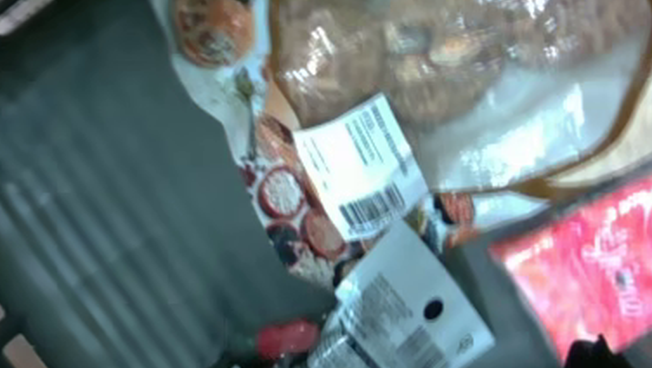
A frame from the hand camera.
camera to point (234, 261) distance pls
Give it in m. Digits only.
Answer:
0.245
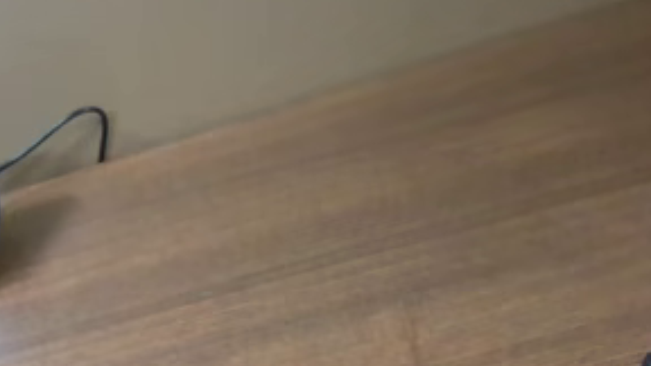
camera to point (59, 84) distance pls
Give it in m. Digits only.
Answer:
0.604
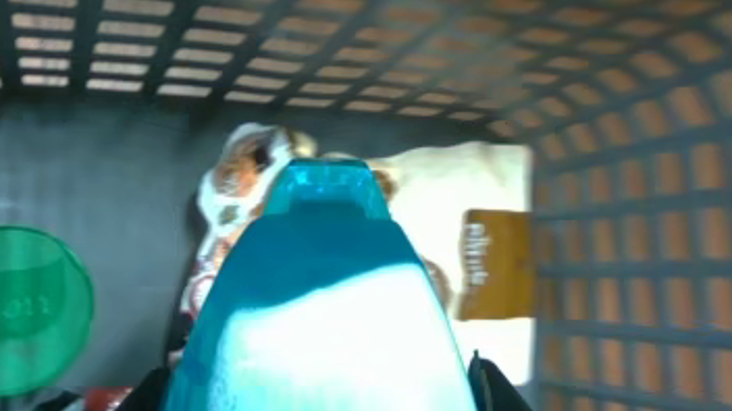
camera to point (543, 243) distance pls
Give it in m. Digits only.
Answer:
0.439
